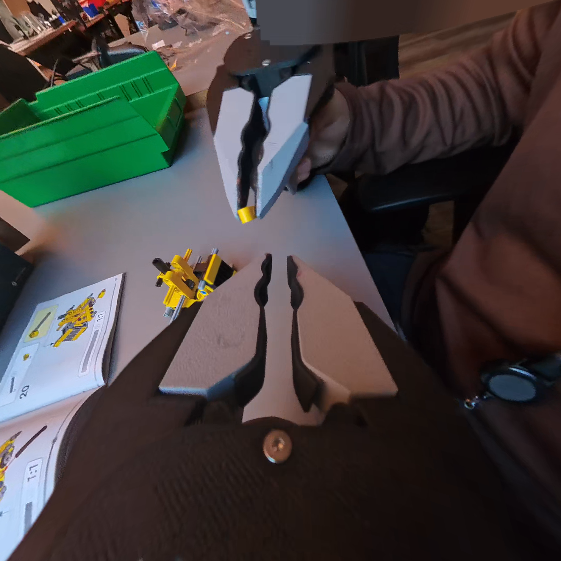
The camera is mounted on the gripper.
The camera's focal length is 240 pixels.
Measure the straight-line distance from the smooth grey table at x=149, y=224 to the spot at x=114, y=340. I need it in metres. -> 0.154
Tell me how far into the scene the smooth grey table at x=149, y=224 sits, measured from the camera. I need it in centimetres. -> 30.5
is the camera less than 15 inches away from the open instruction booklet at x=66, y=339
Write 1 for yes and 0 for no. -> 1
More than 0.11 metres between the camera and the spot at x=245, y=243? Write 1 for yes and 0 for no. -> 1
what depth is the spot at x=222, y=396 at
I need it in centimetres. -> 6.6
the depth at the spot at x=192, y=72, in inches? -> 21.7
